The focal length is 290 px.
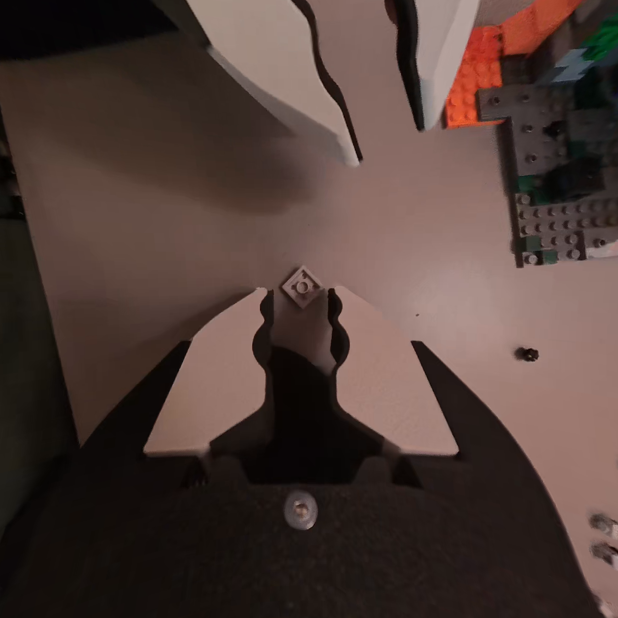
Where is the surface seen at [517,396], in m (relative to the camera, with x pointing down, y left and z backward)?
(0.048, -0.115, -0.162)

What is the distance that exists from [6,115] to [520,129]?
0.268 meters

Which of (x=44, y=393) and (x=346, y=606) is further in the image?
(x=44, y=393)

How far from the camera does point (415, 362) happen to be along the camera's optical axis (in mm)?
87

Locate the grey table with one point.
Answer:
(181, 227)

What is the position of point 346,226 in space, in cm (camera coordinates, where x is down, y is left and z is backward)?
(-4.5, -2.0, -15.5)

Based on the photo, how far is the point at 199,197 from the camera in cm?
15.0

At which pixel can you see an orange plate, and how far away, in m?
(476, 80), 0.157 m

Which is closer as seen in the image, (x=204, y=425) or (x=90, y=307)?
(x=204, y=425)

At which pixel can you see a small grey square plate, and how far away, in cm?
[301,286], 15.0 cm

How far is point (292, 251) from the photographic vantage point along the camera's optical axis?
0.153 meters

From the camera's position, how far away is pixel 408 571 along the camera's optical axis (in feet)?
0.142

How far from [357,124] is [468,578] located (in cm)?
18.0

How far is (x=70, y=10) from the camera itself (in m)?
0.131

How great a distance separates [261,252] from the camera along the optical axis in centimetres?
15.2

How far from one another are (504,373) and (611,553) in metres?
0.110

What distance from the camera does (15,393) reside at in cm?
12.5

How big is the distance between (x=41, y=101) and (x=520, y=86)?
251 millimetres

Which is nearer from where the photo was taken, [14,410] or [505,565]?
[505,565]

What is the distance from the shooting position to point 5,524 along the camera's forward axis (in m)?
0.143
